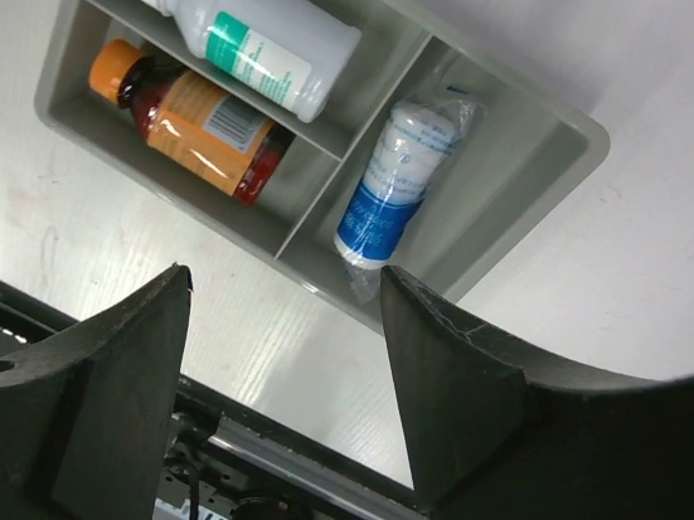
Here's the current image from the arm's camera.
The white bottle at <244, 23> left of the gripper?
Yes.
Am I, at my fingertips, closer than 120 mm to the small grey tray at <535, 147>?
No.
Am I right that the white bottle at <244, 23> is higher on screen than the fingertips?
Yes.
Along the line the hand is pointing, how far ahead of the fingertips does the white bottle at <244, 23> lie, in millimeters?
104 mm in the pointing direction.
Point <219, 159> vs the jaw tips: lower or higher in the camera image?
Point <219, 159> is higher in the camera image.
